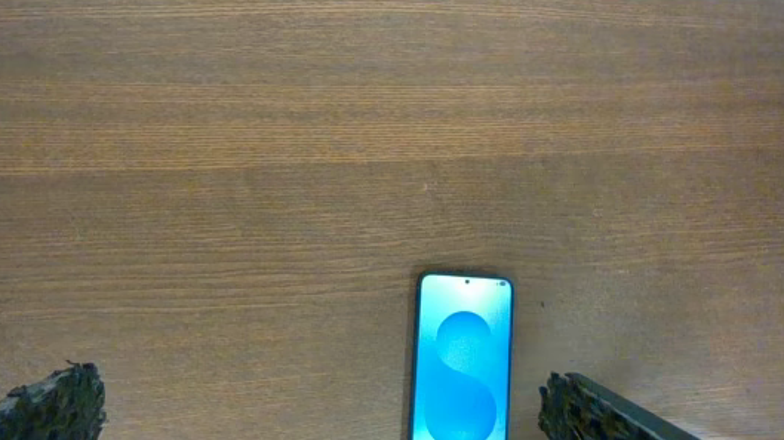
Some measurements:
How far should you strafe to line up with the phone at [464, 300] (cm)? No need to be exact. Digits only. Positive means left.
-10

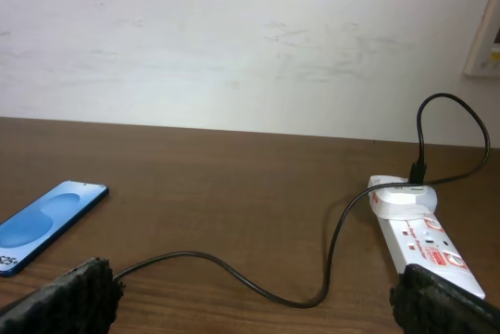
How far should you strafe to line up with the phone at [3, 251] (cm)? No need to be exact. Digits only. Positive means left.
+27

